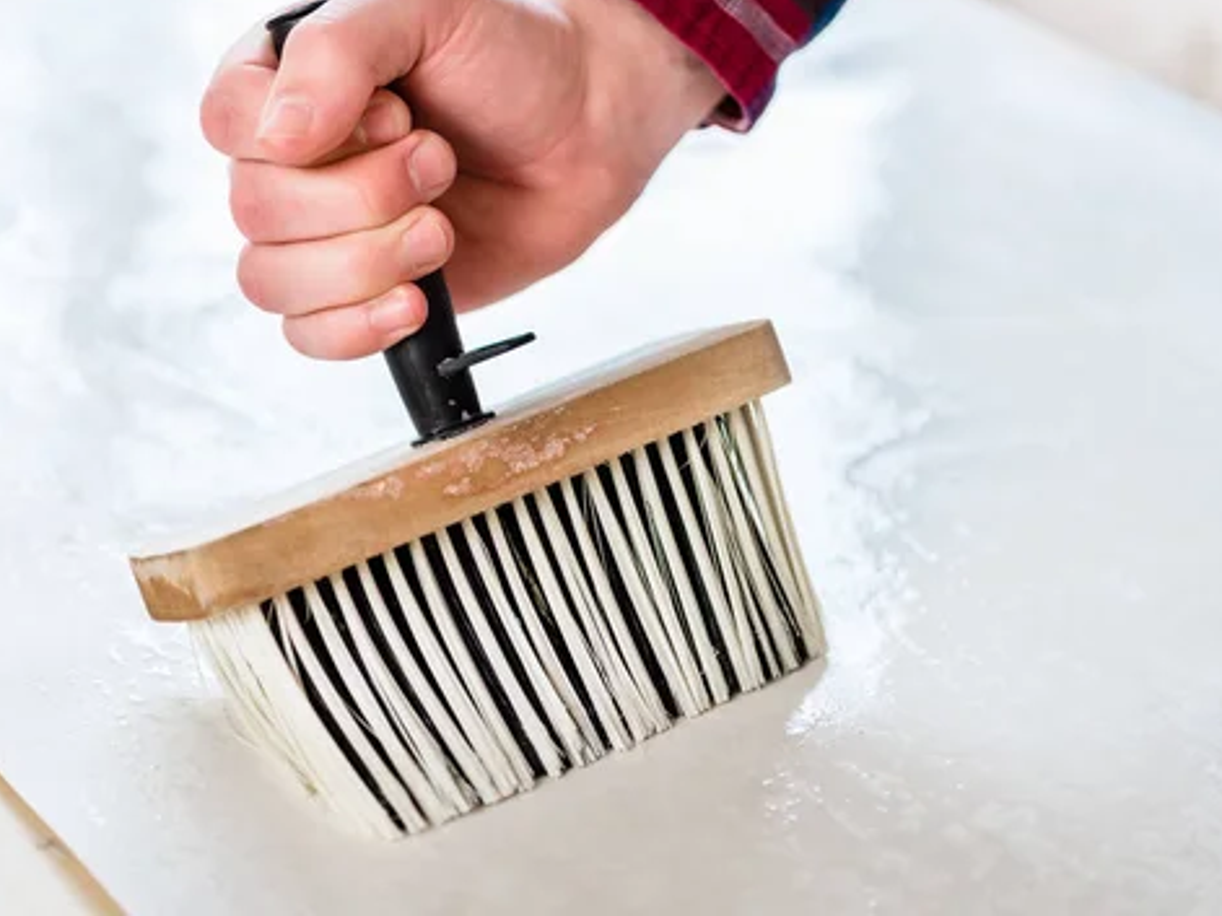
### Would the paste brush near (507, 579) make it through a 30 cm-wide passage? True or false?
True.

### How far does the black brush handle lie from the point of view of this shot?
82.2 cm.

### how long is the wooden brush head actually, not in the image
16.8 cm.

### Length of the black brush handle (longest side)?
11.5 cm.

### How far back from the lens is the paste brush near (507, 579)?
81.7 cm.

